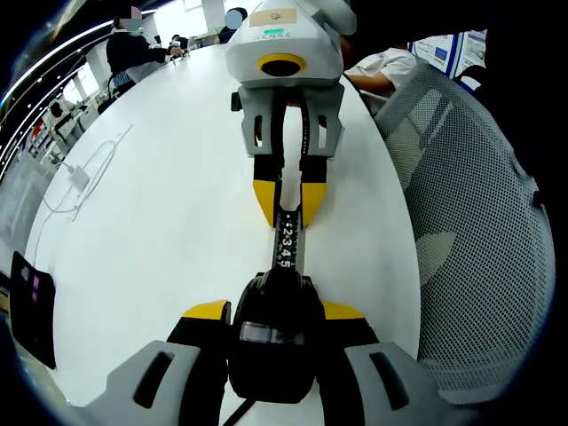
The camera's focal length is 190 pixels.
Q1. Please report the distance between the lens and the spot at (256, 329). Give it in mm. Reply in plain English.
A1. Estimated at 78 mm.

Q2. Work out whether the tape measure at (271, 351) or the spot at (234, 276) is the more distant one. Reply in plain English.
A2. The spot at (234, 276) is farther.

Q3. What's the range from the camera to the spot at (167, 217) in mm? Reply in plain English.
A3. Close to 203 mm.

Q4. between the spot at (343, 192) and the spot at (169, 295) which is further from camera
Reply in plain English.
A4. Looks like the spot at (343, 192).

